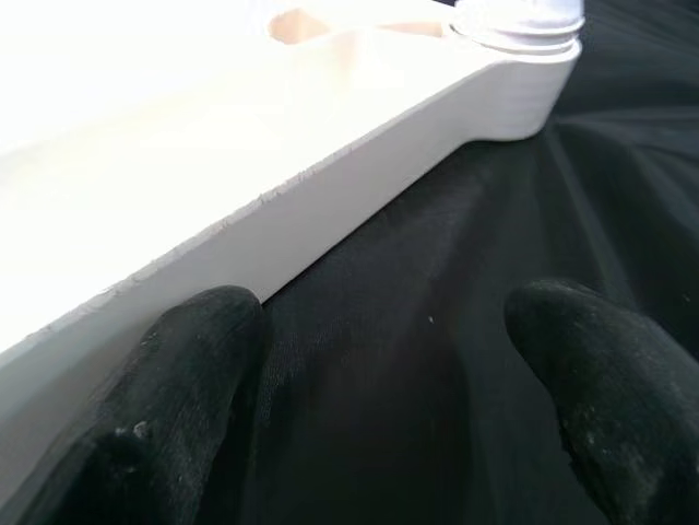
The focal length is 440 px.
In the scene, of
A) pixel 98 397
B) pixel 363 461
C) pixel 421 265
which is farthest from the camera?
pixel 421 265

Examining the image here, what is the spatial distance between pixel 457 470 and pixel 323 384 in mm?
36

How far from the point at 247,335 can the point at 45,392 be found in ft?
0.107

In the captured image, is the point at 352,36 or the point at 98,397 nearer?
the point at 98,397

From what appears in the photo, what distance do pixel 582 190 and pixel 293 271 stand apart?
13.0 cm

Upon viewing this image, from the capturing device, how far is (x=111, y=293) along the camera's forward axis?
72 mm

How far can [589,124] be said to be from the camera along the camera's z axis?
21.3 centimetres

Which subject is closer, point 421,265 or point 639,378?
point 639,378

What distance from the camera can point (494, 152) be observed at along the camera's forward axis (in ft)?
0.649

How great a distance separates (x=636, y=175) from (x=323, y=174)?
0.146 metres

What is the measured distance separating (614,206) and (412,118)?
3.82 inches

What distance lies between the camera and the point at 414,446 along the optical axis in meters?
0.101

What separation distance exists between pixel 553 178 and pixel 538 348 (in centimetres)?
12.5

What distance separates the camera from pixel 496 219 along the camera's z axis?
16.6 cm

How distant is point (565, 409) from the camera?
74 millimetres

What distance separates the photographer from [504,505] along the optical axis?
9.4cm

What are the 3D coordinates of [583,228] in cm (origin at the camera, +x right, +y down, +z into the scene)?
(8.8, -1.1, 16.6)

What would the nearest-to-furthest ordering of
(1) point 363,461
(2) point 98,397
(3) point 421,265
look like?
(2) point 98,397
(1) point 363,461
(3) point 421,265

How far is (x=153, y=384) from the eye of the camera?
6.2 cm

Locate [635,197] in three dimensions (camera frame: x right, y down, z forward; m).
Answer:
(0.112, -0.023, 0.173)

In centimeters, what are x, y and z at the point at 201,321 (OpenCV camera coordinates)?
(-2.5, 1.1, 7.5)

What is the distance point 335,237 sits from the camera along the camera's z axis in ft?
0.439

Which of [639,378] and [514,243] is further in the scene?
[514,243]
